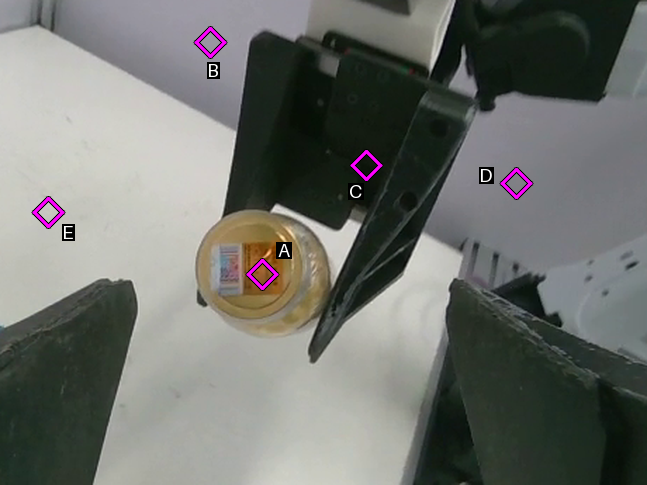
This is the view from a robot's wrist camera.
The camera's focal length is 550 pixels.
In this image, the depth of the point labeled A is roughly one hundred eighty-eight millimetres.
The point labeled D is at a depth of seven hundred fourteen millimetres.
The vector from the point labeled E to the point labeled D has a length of five hundred fifty millimetres.
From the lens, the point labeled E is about five hundred fourteen millimetres away.
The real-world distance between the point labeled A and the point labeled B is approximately six hundred forty-seven millimetres.
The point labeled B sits seven hundred fifty-one millimetres from the camera.
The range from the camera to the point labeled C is two hundred fifty-eight millimetres.
